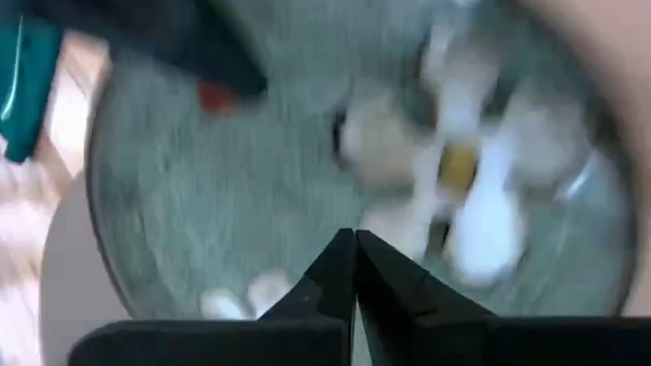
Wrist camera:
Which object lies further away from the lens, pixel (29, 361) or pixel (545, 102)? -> I'd go with pixel (29, 361).
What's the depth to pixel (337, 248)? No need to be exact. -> Close to 9 centimetres.
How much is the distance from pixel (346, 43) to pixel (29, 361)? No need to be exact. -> Best guess: 51 centimetres.
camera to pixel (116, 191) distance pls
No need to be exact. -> I'd say 26 centimetres.
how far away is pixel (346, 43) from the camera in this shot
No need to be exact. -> Pixel (346, 43) sits about 18 centimetres away.
